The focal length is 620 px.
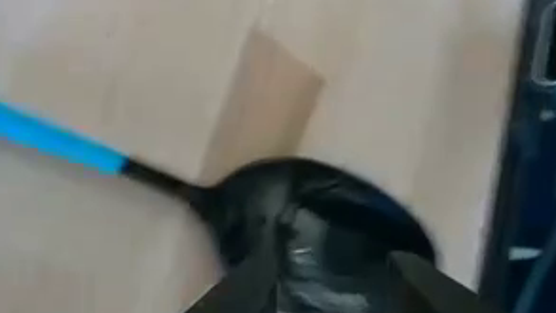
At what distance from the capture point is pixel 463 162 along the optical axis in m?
0.237

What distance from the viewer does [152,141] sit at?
146mm

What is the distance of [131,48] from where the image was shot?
0.474ft

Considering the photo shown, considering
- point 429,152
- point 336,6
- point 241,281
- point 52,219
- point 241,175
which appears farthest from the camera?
point 429,152

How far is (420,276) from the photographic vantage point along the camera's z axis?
9.3 centimetres

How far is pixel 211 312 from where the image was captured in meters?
0.078

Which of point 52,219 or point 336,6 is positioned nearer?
point 52,219

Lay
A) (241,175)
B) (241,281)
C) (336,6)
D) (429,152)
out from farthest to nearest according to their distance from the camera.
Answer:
1. (429,152)
2. (336,6)
3. (241,175)
4. (241,281)

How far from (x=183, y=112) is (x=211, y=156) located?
1.4cm

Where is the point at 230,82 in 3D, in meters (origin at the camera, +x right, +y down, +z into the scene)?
(-0.012, -0.019, 0.163)

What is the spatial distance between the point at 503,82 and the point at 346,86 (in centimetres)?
9.8

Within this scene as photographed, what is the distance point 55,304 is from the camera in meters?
0.128

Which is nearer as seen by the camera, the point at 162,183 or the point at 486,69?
the point at 162,183

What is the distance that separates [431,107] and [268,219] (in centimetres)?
10.0

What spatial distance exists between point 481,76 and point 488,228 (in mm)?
61

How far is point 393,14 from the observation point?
0.697 feet

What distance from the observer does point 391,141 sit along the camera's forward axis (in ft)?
0.683

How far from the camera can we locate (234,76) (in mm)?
164

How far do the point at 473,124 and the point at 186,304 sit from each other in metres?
0.145

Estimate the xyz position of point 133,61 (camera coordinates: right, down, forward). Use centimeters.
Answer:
(-3.4, -2.2, 14.5)

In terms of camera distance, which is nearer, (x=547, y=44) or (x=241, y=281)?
(x=241, y=281)

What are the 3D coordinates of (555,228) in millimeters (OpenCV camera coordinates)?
(110, 29, 241)
